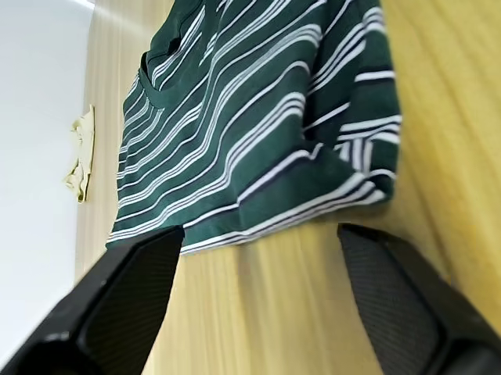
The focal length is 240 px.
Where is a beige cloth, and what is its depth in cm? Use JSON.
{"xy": [82, 128], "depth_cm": 52.6}
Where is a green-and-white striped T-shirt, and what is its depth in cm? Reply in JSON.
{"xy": [261, 112], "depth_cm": 11.8}
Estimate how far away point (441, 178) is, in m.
0.08
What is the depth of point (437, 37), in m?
0.09
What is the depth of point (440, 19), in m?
0.09
